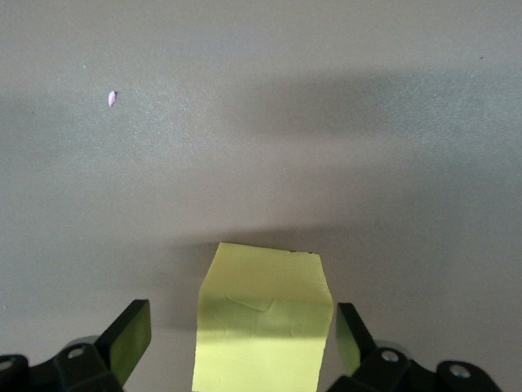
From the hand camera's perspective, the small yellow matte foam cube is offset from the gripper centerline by 0.4in up.
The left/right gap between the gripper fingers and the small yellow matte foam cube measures 0.4in to the right.
